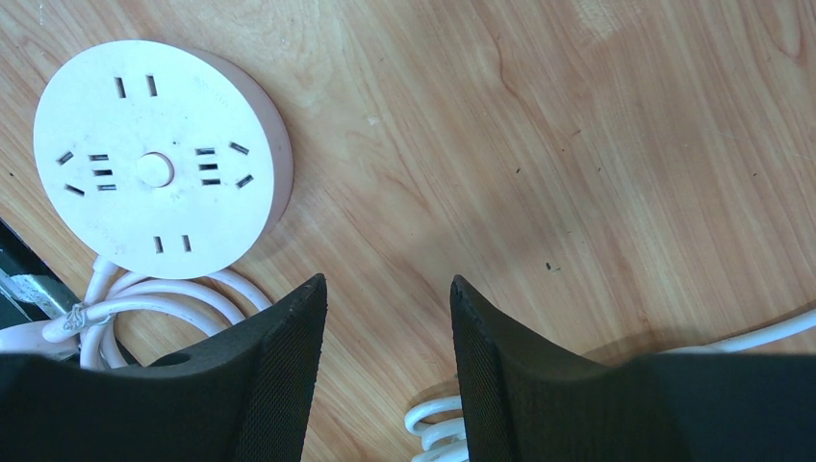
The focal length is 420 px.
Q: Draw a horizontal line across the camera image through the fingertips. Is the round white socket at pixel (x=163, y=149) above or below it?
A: above
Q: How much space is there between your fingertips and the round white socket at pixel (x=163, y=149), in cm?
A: 10.8
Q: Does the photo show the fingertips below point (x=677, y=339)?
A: no
